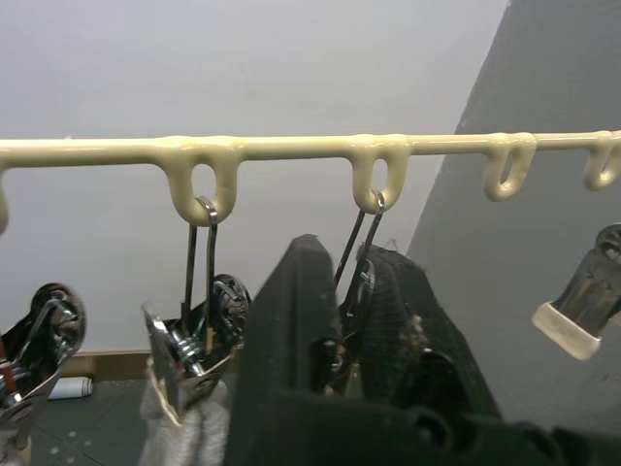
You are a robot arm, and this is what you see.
<question>What distance is the clip at pixel (351, 308) from the camera at?
1) 90mm
2) 162mm</question>
<answer>1) 90mm</answer>
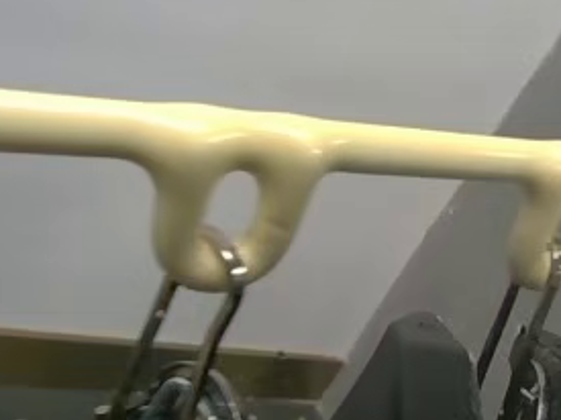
<question>What distance is the metal clip at pixel (519, 368) from the camera at?
1) 398mm
2) 187mm
3) 88mm
4) 41mm</question>
<answer>3) 88mm</answer>
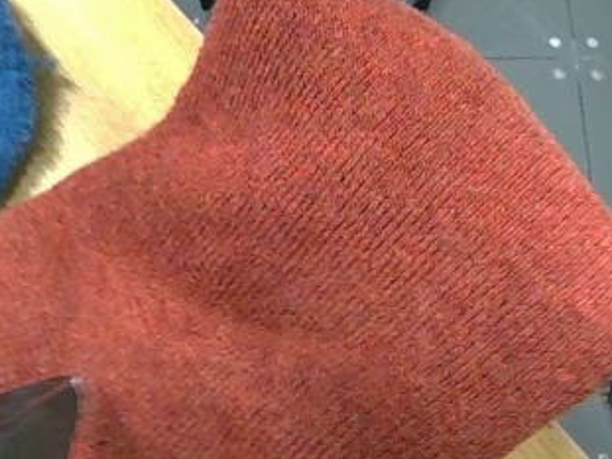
<question>What distance is the rust-red sock at pixel (300, 296) from the camera at?
1) 13mm
2) 54mm
3) 110mm
4) 26mm</question>
<answer>3) 110mm</answer>
